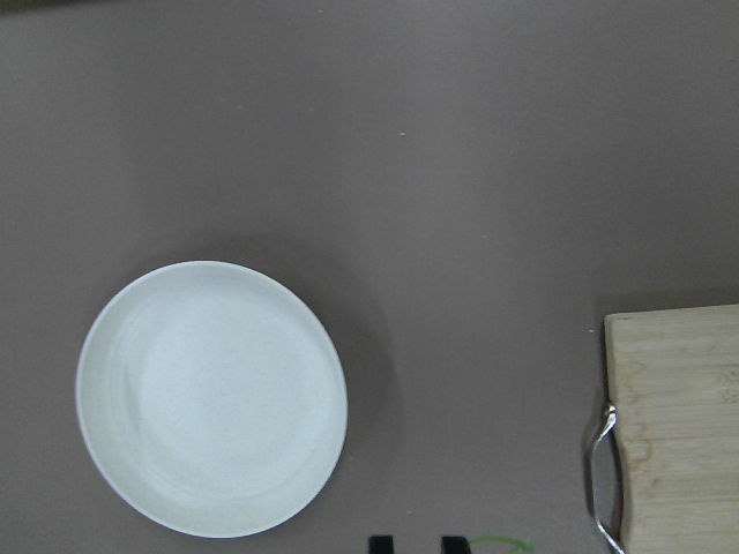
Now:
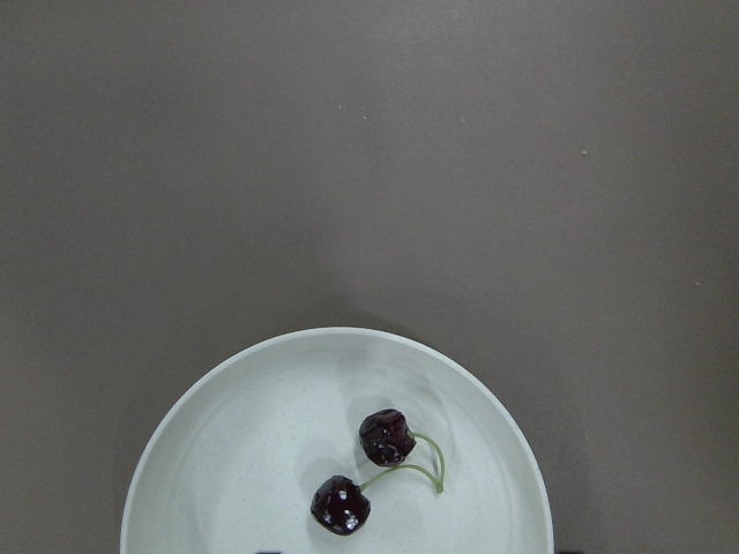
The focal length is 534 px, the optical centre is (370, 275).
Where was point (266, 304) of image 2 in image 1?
[175, 242]
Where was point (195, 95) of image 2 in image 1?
[125, 91]
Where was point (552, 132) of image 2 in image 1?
[379, 117]
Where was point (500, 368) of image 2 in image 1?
[334, 292]
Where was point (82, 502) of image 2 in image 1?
[63, 366]
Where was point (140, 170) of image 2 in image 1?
[90, 146]
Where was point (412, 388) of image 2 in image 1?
[267, 303]
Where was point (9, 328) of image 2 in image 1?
[14, 253]
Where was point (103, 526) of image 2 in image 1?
[76, 382]
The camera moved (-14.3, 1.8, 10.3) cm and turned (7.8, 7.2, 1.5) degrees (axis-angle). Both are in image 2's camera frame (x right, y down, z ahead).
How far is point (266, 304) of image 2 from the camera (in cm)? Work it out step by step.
Same point in image 1: (175, 242)
Lens distortion: small
Without the rotation = (175, 242) rotated by (-7.8, -7.2, -1.5) degrees = (95, 321)
Disparity in x = 95 − 266 = -171 px
Pixels from centre = 95 − 370 = -275 px
Depth = (focal length × move right − pixels from centre × move ahead) / disparity = (534 × (-14.3) − (-275) × 10.3) / (-171) = (-7636.2 − (-2832.5)) / (-171) = -4803.7 / (-171) = 28.1 cm
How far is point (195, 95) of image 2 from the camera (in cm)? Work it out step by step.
Same point in image 1: (125, 91)
Lens distortion: small
Without the rotation = (125, 91) rotated by (-7.8, -7.2, -1.5) degrees = (45, 167)
Disparity in x = 45 − 195 = -150 px
Pixels from centre = 45 − 370 = -325 px
Depth = (focal length × move right − pixels from centre × move ahead) / disparity = (534 × (-14.3) − (-325) × 10.3) / (-150) = (-7636.2 − (-3347.5)) / (-150) = -4288.7 / (-150) = 28.6 cm
